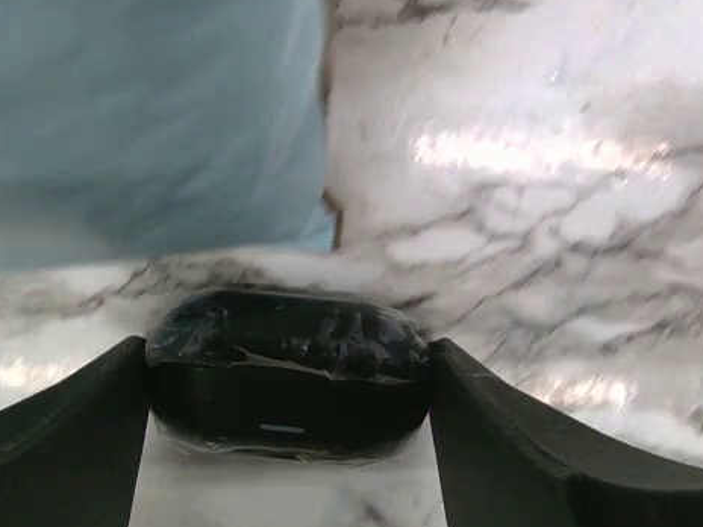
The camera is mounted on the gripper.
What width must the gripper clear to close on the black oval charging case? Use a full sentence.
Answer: The real-world width of the black oval charging case is close to 0.037 m.
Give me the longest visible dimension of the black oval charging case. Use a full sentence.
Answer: The object referred to as the black oval charging case is roughly 0.064 m long.
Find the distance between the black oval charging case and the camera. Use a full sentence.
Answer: The depth at the black oval charging case is 0.128 m.
